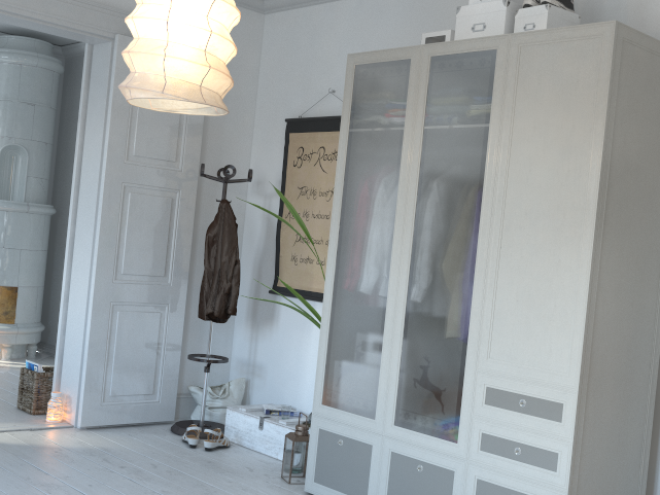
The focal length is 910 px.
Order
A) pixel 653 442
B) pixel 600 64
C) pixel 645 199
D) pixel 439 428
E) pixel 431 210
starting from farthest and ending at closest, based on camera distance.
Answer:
pixel 431 210 > pixel 439 428 > pixel 653 442 > pixel 645 199 > pixel 600 64

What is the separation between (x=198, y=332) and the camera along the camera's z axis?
5.98m

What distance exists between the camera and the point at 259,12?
6.15 metres

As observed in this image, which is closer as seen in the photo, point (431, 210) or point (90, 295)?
point (90, 295)

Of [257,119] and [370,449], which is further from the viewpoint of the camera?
[257,119]

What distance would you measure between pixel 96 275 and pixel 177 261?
0.57 metres

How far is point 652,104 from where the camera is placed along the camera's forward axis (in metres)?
3.70

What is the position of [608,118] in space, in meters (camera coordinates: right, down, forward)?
(1.04, -0.48, 3.47)

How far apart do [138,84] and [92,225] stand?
119 inches

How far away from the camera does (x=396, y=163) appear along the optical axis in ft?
23.2

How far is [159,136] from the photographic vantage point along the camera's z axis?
5.57 metres

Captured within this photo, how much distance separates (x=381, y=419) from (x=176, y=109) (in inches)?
76.4

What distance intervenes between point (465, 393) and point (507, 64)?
138 centimetres

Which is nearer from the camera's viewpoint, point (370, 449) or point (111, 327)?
point (370, 449)

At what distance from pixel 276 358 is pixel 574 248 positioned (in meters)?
2.75

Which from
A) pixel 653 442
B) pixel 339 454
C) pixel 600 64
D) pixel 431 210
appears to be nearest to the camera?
pixel 600 64

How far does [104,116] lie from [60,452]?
77.4 inches

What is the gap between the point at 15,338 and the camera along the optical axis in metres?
7.60

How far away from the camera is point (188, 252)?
5783mm

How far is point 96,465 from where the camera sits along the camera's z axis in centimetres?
461

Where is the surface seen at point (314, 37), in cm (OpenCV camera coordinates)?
(-10, -133, 580)

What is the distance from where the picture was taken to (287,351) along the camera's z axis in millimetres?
5772

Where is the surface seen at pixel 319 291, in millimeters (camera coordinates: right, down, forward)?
(-64, 270, 5555)
